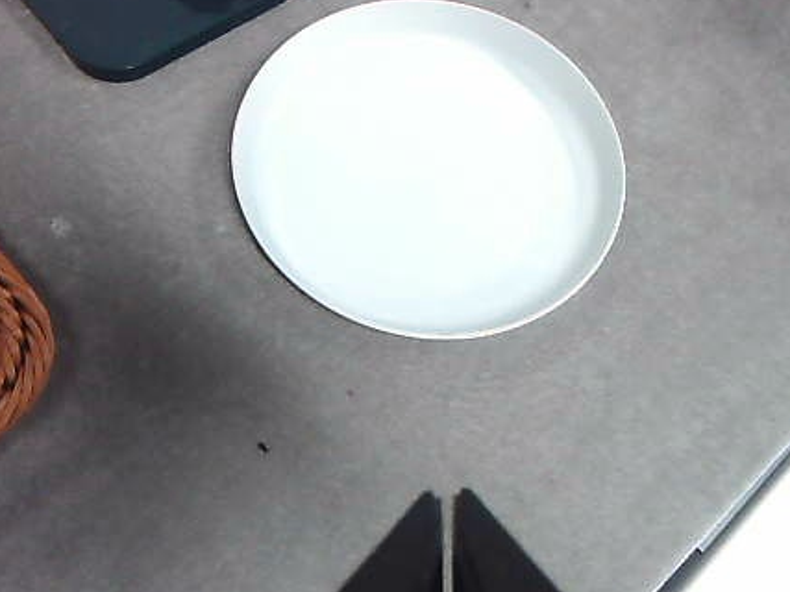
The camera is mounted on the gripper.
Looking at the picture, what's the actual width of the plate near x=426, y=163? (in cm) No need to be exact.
roughly 19 cm
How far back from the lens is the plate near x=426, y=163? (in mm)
About 417 mm.
